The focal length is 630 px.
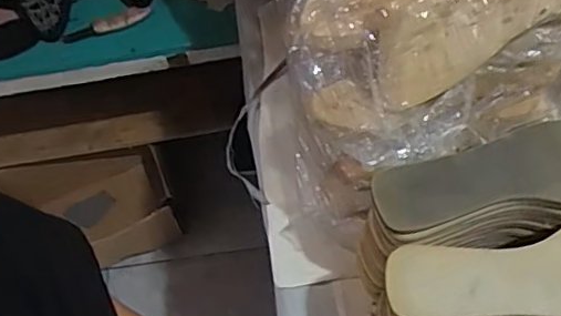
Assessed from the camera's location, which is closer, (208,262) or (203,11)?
(203,11)

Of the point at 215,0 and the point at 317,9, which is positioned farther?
the point at 215,0

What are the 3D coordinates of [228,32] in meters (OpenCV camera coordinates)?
(-0.087, -0.211, 1.090)

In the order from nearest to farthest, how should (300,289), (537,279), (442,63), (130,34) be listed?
(537,279)
(442,63)
(300,289)
(130,34)

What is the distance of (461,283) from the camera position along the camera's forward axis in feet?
1.496

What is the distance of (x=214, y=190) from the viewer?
5.035 ft

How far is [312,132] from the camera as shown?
65.0 cm

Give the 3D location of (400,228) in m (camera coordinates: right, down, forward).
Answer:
(0.093, 0.055, 0.481)

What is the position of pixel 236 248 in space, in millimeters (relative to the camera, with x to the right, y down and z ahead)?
(-108, 223, 1534)

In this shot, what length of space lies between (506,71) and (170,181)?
111.5cm

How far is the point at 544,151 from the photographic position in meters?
0.506

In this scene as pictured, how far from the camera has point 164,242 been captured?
1.524 meters

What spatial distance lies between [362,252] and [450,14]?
227mm

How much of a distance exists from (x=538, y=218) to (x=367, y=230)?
15.2cm

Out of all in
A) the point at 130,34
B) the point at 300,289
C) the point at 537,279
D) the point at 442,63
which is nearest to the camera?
the point at 537,279

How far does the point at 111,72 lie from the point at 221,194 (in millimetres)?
526

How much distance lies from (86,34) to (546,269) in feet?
2.823

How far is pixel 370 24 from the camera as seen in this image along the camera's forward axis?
537mm

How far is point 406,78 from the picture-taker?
531mm

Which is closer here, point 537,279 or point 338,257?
point 537,279

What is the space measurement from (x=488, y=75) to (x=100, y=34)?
0.735 meters

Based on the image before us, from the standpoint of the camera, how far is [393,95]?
0.540 meters

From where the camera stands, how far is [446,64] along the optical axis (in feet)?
1.715
